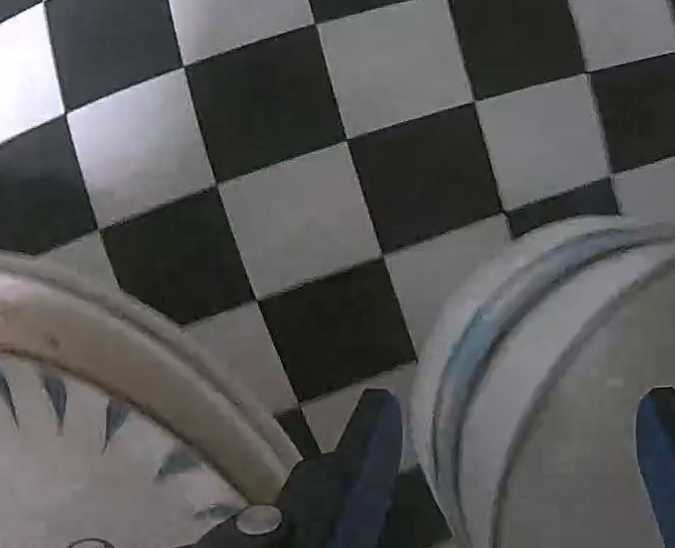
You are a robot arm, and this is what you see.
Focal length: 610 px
Estimate depth: the surface at [667, 134]. No need to be exact.
Answer:
roughly 195 mm
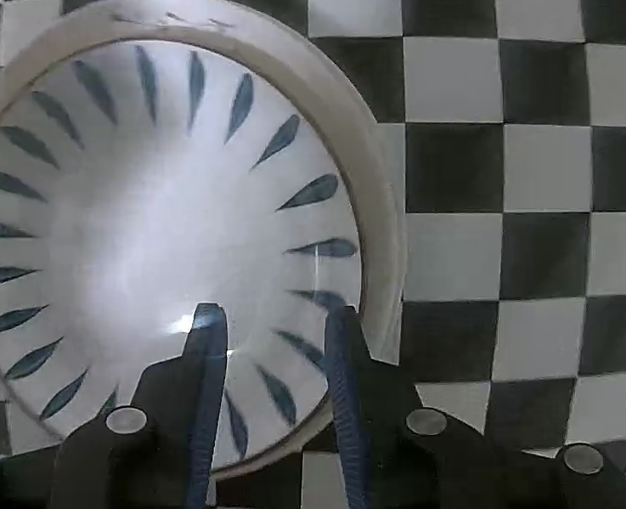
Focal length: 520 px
Estimate depth: the surface at [535, 409]. No need to be exact.
Answer:
roughly 217 mm
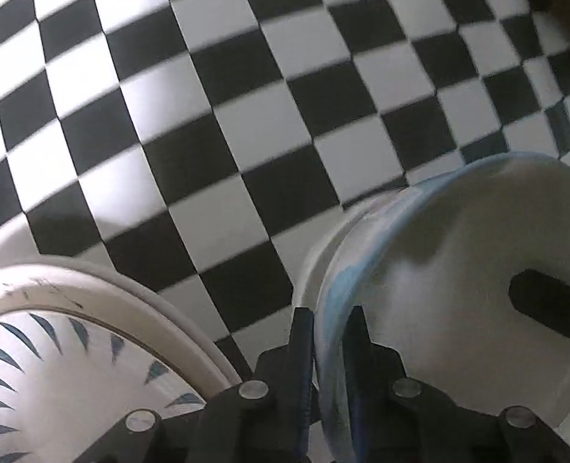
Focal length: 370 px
Estimate depth: the surface at [52, 204]. No need to be exact.
Answer:
roughly 180 mm
